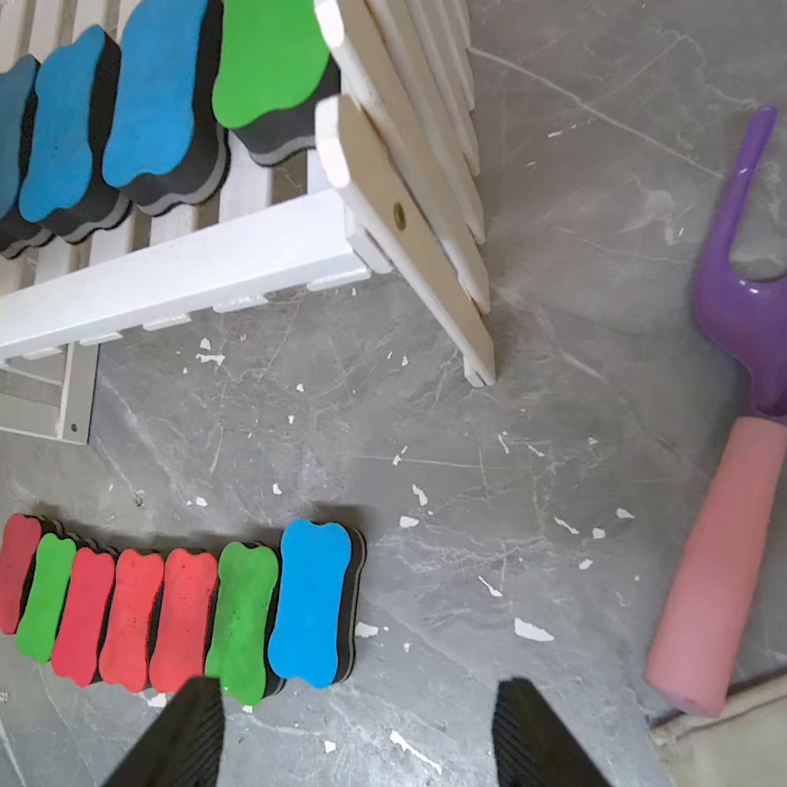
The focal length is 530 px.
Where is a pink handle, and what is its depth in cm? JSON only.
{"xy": [699, 635], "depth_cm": 18.9}
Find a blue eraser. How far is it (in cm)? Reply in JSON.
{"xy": [168, 144], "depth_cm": 16.6}
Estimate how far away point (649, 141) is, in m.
0.252
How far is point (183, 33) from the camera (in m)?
0.175
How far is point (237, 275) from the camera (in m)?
0.153
